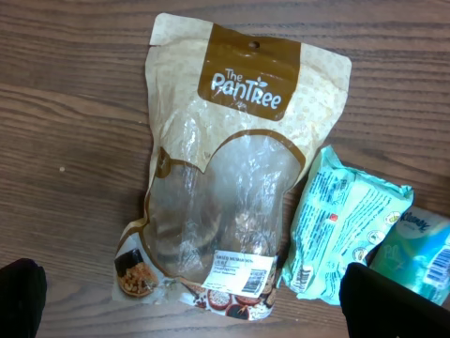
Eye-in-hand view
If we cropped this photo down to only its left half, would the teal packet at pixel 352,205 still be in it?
no
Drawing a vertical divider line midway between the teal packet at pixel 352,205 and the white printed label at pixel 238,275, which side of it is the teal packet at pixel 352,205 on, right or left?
right
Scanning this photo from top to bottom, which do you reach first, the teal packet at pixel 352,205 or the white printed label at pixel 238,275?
the teal packet
